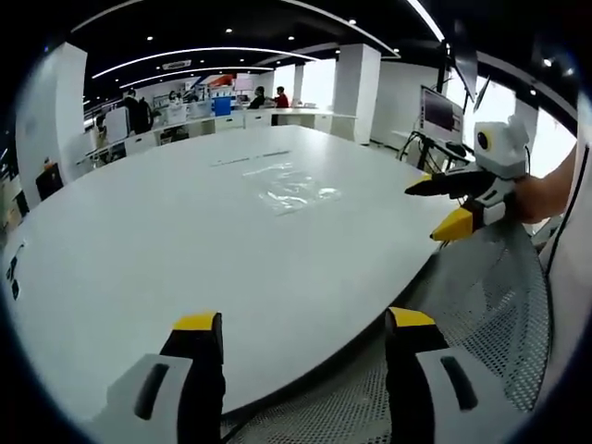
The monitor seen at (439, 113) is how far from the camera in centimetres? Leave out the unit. 65
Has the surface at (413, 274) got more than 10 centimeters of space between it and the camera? yes
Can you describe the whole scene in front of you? I see a big white table in a bright office or lab with a dark ceiling and strip lights, with some clear plastic lying on the table. My gripper's yellow-tipped fingers are at the bottom, and another gripper with yellow tips is held out at the right. People and cluttered white counters are in the background.
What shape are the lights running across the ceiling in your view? They are long, thin strips that look curved through the lens.
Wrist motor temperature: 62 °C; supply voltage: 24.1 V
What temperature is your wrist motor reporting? 62 °C
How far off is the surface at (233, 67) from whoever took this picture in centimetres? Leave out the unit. 515
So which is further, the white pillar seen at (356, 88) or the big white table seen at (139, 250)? white pillar
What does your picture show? It shows a wide-angle view over a mostly empty white table in a workspace, with yellow-tipped gripper fingers in the foreground.
